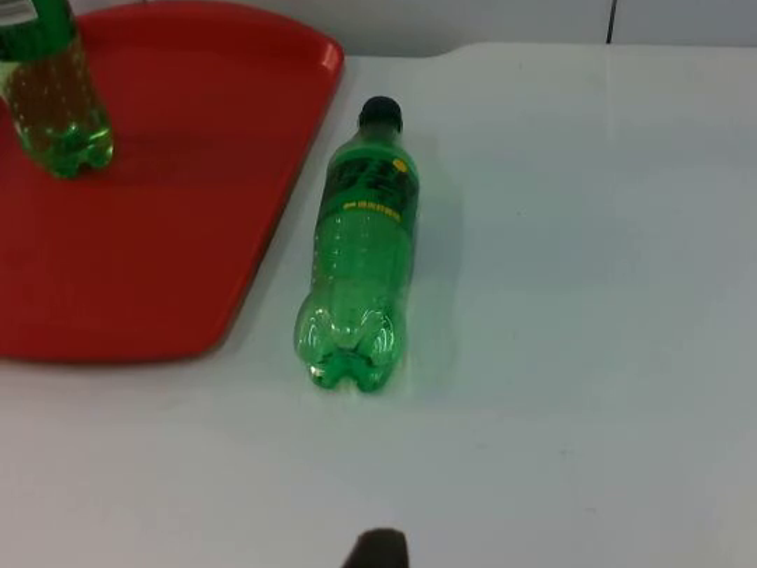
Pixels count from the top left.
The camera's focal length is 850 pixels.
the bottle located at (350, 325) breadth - 59mm
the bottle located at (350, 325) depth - 462mm
